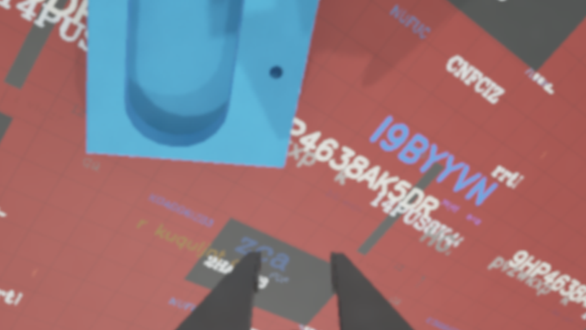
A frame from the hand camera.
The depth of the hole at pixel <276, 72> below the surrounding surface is 0.5 cm.
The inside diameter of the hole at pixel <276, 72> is 0.5 cm.
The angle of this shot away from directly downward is 33°.
